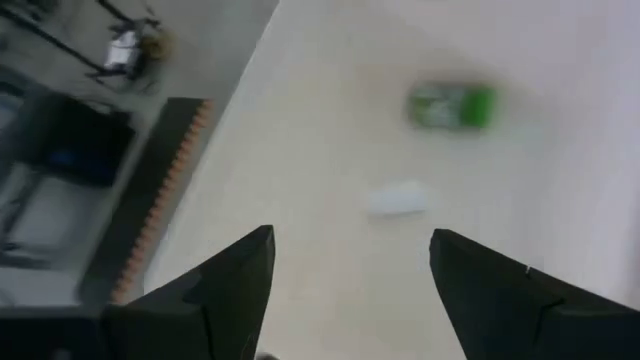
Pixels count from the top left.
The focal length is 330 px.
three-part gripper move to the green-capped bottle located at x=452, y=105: 15.2 cm to the right; 0.9 cm up; 31.9 cm forward
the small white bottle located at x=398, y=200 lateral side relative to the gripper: right
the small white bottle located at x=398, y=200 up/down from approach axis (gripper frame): 11.6 cm down
